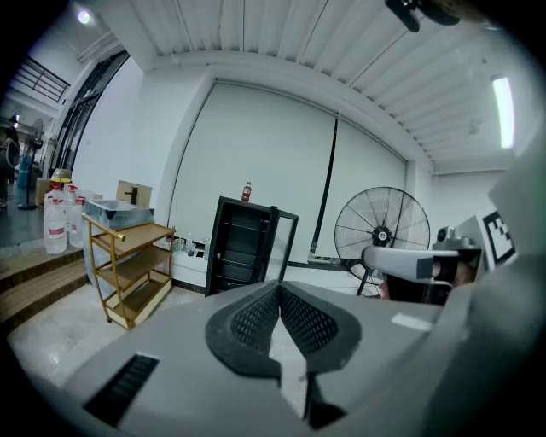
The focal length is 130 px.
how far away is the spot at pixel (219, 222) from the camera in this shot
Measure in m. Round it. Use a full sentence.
The scene depth at the spot at pixel (219, 222) is 0.8 m.
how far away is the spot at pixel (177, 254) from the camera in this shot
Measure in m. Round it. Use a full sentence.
The scene depth at the spot at pixel (177, 254) is 1.1 m.
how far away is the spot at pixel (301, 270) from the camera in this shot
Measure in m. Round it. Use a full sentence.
The scene depth at the spot at pixel (301, 270) is 1.6 m.
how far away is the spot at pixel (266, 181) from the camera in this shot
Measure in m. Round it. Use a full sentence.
The scene depth at the spot at pixel (266, 181) is 1.4 m.
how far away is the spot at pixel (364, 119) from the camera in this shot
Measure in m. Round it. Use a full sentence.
The scene depth at the spot at pixel (364, 119) is 1.4 m.
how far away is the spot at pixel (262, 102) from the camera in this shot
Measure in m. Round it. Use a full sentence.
The scene depth at the spot at pixel (262, 102) is 1.3 m.
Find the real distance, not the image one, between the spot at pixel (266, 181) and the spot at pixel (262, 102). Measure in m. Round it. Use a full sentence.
From the spot at pixel (266, 181) to the spot at pixel (262, 102) it is 1.1 m.
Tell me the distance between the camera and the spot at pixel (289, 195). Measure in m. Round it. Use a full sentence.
The range from the camera to the spot at pixel (289, 195) is 1.4 m.
